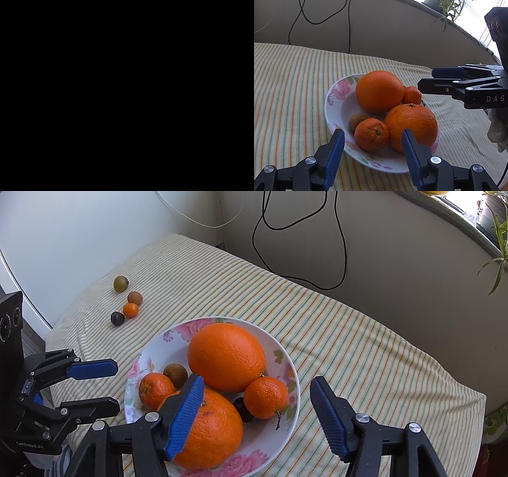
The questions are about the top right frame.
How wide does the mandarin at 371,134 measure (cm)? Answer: about 4 centimeters
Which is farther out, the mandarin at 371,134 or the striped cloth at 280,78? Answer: the striped cloth
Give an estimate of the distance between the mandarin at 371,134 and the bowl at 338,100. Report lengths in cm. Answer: about 8 centimeters
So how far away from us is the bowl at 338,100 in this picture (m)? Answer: about 0.20 meters
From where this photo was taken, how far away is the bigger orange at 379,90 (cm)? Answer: about 20 centimeters
